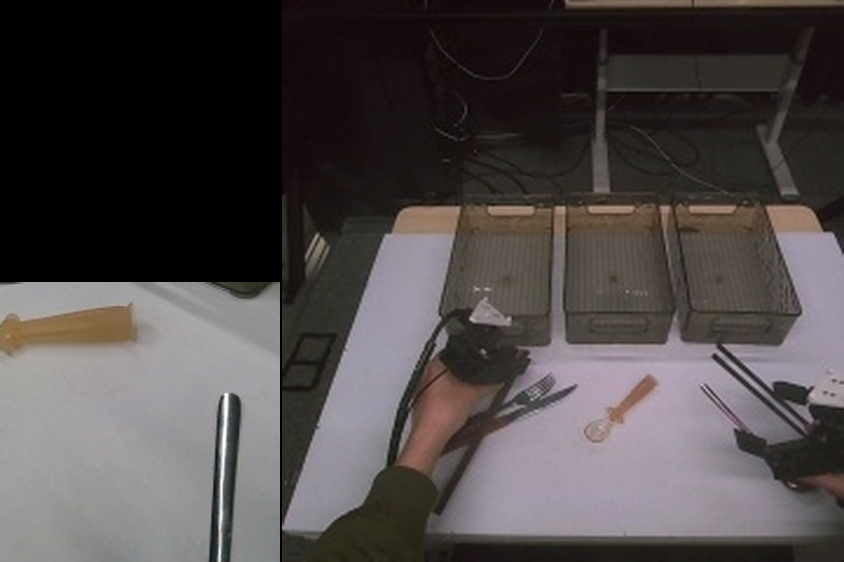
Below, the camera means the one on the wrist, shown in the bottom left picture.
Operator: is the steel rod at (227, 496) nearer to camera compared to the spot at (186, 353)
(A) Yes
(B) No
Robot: A
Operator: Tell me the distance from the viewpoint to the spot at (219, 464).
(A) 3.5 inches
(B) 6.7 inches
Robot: B
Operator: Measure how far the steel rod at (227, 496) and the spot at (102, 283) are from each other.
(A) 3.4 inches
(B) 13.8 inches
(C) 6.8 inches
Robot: C
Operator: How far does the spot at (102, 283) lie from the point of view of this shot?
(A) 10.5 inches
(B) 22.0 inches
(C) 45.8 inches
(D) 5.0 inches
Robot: A
